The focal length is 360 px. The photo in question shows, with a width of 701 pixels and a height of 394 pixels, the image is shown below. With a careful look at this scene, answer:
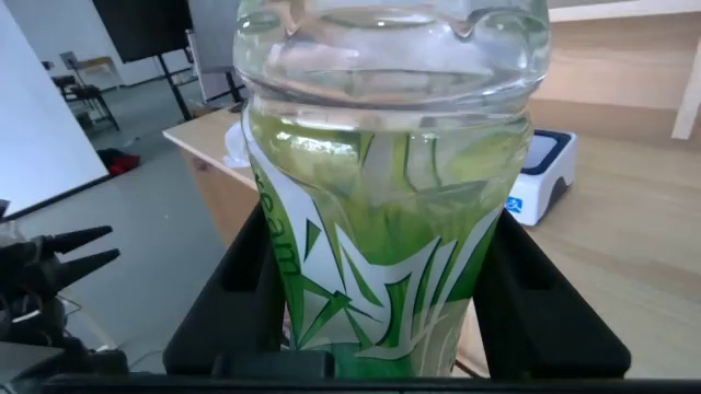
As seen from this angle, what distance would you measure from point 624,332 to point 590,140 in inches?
12.56

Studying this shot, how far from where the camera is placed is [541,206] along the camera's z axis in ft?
1.213

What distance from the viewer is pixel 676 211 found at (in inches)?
14.18

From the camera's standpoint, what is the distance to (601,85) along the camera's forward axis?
59.8 cm

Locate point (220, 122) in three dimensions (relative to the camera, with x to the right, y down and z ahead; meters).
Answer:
(-0.370, -0.216, 1.038)

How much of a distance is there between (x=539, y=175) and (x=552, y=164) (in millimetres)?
25

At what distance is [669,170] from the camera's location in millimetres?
412

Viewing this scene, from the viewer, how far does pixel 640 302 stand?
0.964ft

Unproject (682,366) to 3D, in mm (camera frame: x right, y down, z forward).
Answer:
(233, 118, 250)

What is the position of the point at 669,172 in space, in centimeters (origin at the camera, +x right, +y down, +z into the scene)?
(36.8, -2.8, 40.8)

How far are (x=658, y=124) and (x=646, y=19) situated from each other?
156 millimetres

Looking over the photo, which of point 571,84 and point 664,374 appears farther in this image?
point 571,84

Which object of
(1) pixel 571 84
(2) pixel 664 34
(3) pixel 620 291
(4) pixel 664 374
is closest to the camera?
(4) pixel 664 374

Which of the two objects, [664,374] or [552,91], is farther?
[552,91]

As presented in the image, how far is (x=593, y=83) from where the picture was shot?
60.7cm

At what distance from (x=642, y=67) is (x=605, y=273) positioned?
41.0cm

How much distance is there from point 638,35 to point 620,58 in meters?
0.038

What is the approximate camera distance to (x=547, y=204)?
38.2 centimetres

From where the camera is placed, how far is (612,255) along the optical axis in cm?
33.7

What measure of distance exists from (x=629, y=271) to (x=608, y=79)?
0.414 metres

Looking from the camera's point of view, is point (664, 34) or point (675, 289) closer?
point (675, 289)

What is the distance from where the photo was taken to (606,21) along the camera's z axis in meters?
0.550

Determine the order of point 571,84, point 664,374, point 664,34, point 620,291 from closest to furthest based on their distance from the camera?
point 664,374 → point 620,291 → point 664,34 → point 571,84
